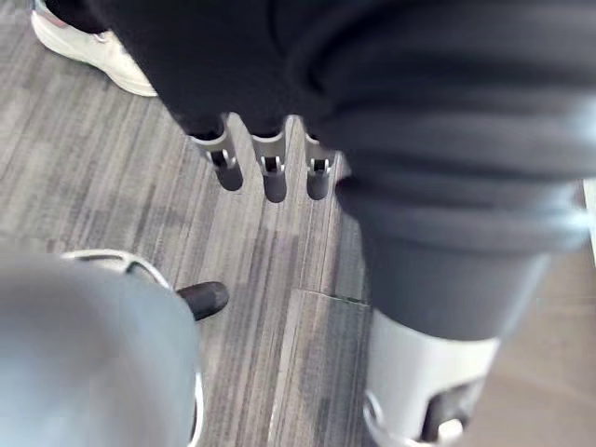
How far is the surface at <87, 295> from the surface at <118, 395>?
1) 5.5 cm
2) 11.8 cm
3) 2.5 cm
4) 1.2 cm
1
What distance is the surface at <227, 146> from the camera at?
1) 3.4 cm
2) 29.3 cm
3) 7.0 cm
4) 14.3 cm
4
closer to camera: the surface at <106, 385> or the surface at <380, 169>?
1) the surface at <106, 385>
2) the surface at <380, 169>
2
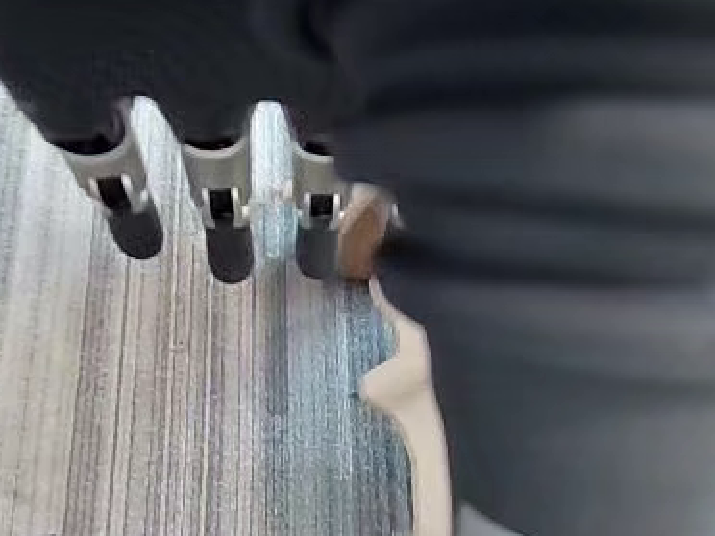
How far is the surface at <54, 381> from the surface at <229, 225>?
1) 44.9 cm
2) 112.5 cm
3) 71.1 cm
1
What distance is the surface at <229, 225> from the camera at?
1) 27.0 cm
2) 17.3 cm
2
